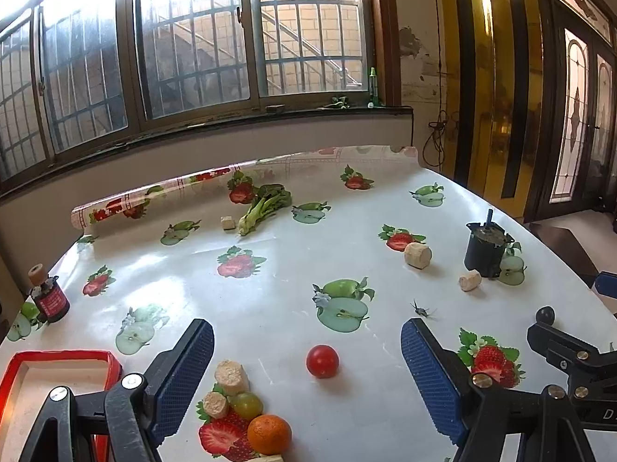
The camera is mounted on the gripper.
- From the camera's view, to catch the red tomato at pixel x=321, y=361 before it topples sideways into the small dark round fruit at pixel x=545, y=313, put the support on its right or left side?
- Right
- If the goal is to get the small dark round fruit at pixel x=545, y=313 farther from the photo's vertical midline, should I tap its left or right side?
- Left
